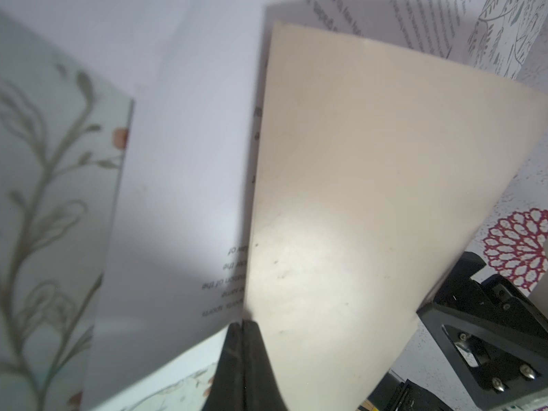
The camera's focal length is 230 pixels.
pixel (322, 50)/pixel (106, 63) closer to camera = pixel (106, 63)
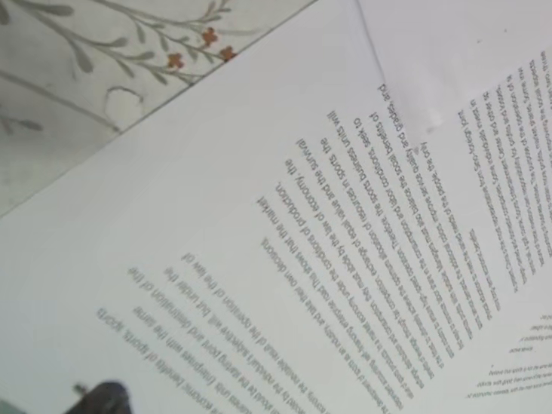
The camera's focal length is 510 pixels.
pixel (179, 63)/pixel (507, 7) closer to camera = pixel (179, 63)
